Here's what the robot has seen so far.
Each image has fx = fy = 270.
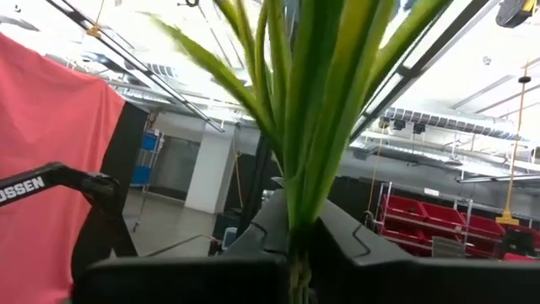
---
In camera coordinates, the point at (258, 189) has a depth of 0.69 m.
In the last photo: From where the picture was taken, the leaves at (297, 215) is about 0.08 m away.
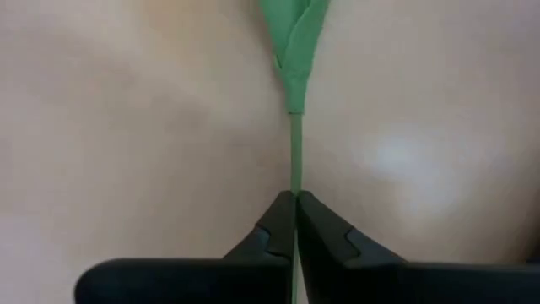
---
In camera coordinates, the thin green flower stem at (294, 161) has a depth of 0.11 m.
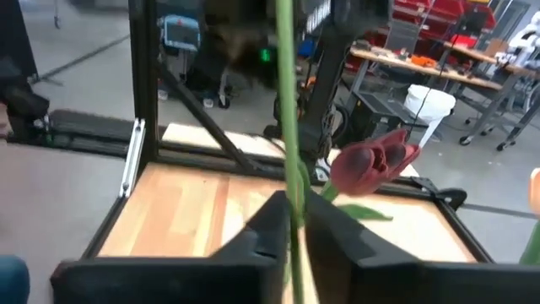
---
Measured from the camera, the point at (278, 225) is 0.07 m away.
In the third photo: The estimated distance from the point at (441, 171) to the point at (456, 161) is 0.42 m.
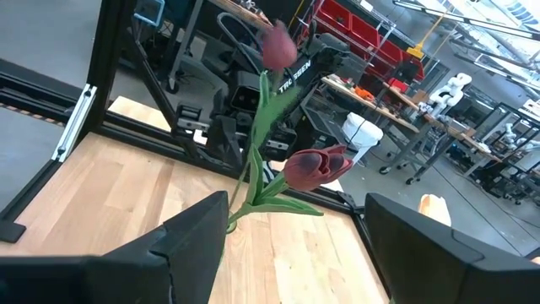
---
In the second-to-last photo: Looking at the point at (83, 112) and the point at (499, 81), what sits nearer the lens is the point at (83, 112).
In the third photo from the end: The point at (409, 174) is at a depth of 0.11 m.
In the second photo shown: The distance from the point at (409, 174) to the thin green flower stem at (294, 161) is 0.05 m.
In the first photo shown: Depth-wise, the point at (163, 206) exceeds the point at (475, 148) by 1.26 m.
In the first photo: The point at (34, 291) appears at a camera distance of 1.90 m.
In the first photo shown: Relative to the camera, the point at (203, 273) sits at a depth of 0.03 m.
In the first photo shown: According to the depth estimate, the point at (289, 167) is 0.08 m from the camera.
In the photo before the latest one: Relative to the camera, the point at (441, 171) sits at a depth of 2.69 m.
